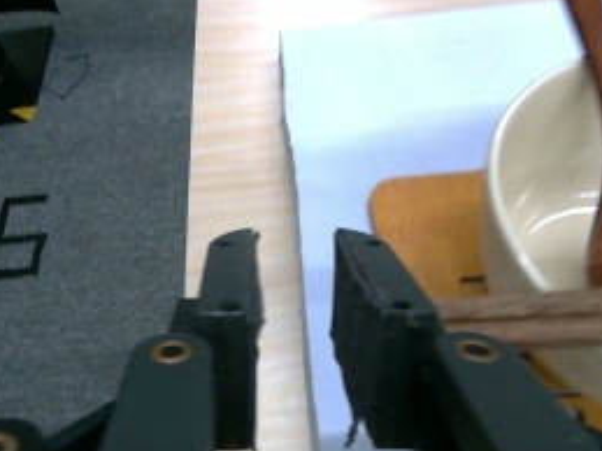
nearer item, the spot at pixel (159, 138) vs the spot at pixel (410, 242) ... the spot at pixel (410, 242)
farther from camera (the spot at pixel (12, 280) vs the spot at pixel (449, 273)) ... the spot at pixel (12, 280)
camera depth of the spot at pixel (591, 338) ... 4.6 in
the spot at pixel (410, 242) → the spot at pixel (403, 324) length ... 5.6 in
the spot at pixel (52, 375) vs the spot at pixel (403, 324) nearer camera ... the spot at pixel (403, 324)
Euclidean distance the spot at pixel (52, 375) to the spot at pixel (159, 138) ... 21.9 in
